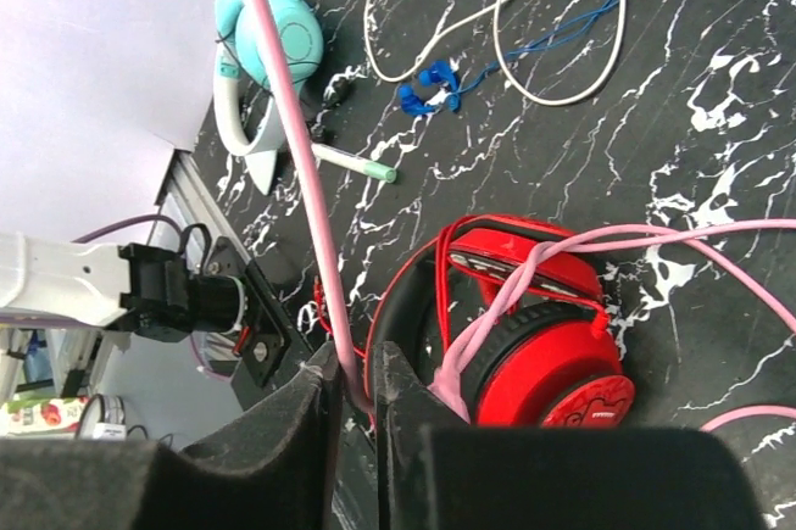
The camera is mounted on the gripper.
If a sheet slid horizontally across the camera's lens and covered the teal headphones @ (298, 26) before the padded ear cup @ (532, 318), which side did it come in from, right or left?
left
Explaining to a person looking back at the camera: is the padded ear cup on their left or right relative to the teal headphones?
left
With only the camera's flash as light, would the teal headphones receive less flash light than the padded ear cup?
yes
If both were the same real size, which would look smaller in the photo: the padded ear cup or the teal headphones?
the teal headphones
